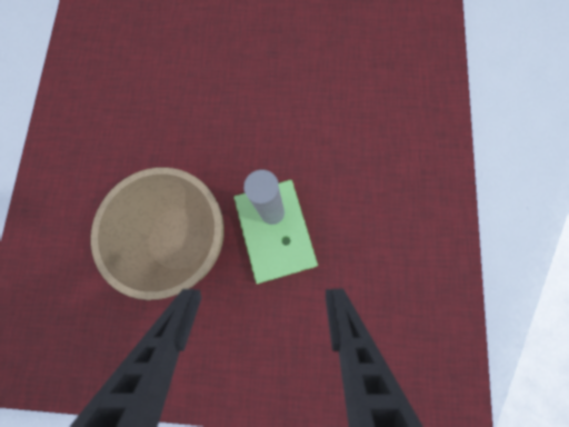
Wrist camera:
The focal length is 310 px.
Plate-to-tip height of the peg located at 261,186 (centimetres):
6.9
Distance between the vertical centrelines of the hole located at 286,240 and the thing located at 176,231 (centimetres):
8.4
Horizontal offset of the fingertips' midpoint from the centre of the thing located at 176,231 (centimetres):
8.9
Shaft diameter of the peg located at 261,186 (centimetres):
1.9
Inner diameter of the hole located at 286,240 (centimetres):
0.7
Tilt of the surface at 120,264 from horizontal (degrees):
73
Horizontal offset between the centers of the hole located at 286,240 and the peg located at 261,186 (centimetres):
2.4
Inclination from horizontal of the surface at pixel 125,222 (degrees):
67
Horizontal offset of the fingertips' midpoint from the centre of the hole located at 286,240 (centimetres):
3.2
